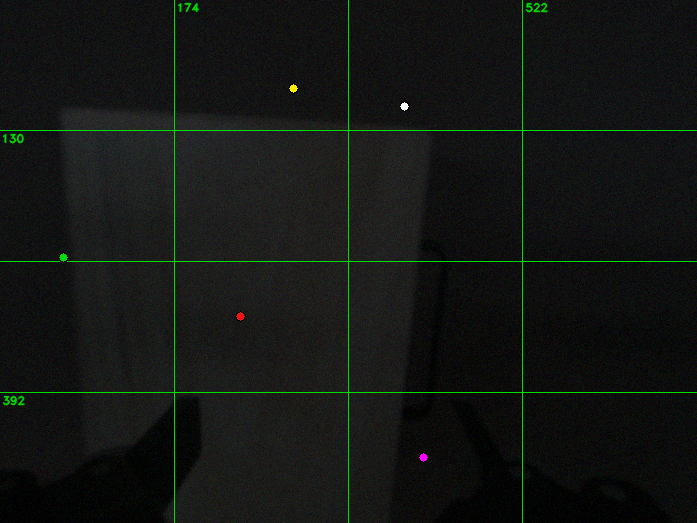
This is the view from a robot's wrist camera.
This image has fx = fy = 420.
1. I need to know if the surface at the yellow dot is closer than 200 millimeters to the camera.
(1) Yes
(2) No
2
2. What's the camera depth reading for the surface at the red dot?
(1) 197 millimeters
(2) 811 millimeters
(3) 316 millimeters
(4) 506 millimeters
3
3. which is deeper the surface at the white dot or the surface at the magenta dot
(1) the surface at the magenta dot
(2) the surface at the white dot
1
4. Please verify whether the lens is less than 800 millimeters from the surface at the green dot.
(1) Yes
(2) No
1
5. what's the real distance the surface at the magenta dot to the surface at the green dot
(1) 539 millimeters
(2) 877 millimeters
1
